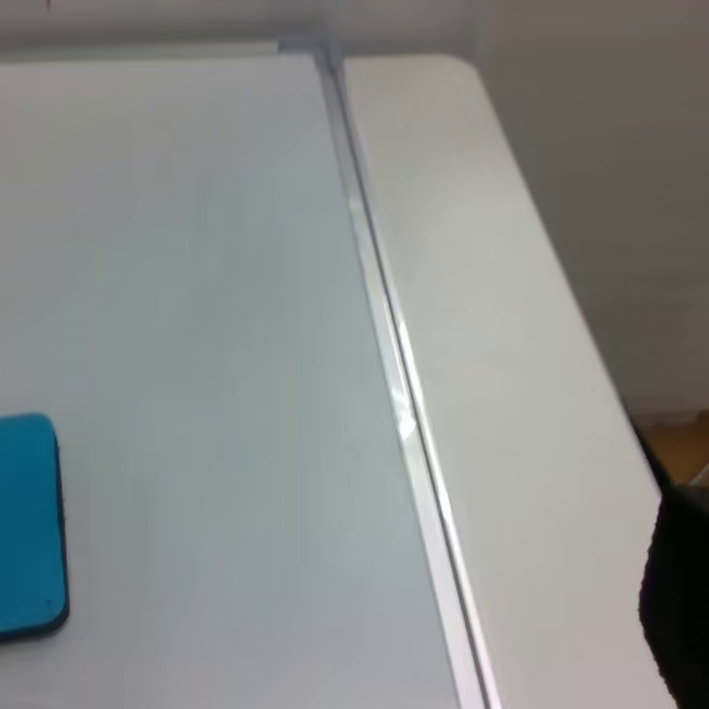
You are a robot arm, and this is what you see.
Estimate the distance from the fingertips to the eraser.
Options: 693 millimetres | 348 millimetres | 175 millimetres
348 millimetres
